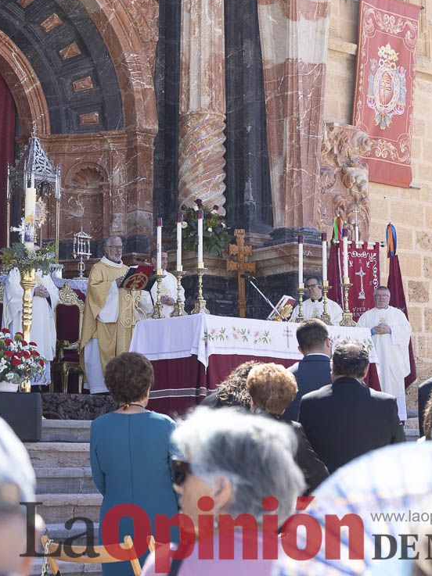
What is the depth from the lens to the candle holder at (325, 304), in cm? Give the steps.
Edge pixels: (323, 280), (329, 323)
Real size parallel to the image plane ≈ 39.5 cm
Size in pixels = sqrt((329 - 323)^2 + (323 - 280)^2) = 43 px
Focal length ≈ 1090 px
Distance = focal length * real size / size in pixels = 1090 * 39.5 / 43 = 1001.3 cm
